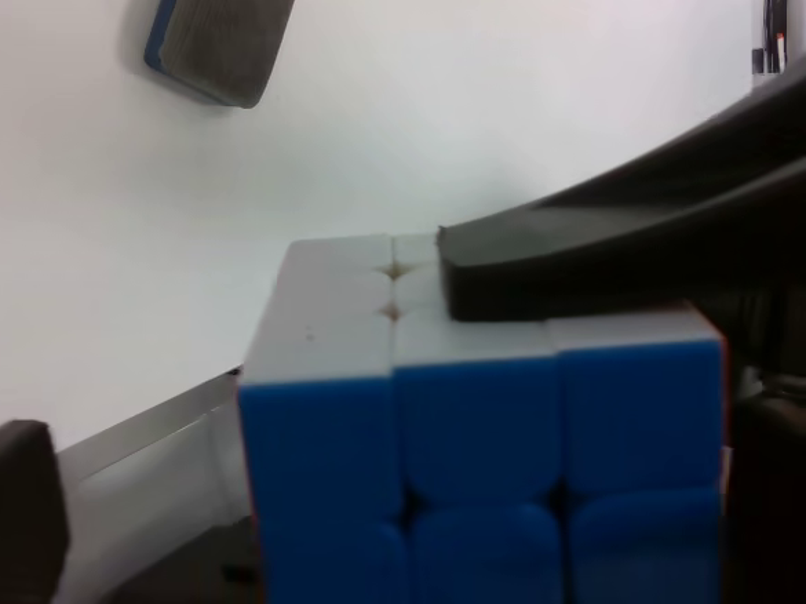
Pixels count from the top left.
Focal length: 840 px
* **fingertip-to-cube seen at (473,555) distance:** 1.7 cm
